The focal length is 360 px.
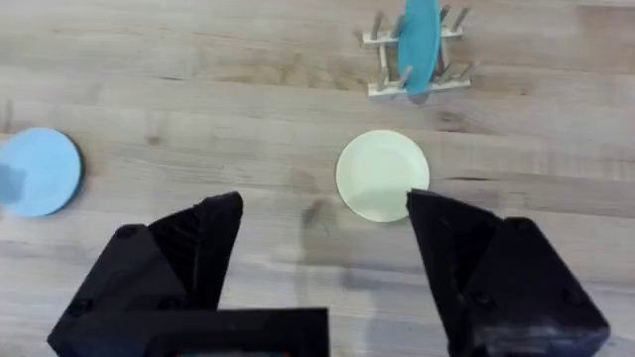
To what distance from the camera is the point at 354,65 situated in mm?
474

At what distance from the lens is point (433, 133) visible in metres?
0.462

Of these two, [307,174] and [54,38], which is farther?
[54,38]

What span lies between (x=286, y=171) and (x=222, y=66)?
163 mm

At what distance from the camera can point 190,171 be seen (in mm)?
465

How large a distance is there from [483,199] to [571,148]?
130mm

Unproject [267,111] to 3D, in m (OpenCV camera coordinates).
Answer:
(-0.071, -0.080, 0.471)

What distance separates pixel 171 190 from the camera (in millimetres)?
463

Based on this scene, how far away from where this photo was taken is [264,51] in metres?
0.479

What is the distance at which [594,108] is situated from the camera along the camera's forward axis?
0.460m

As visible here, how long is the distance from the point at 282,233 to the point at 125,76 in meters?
0.295

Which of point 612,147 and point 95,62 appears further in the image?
point 95,62

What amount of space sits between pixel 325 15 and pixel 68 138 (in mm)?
373

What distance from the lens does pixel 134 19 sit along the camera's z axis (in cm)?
48.9

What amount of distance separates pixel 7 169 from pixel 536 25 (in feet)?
2.332

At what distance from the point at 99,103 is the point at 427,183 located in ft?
1.432

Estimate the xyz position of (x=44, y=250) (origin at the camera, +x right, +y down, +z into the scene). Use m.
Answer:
(-0.352, 0.098, 0.459)

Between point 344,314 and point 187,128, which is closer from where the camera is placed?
point 344,314

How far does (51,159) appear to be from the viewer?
0.467m

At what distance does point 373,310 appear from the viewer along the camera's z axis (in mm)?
441

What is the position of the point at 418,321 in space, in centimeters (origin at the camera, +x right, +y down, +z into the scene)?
(11.6, 17.9, 43.8)
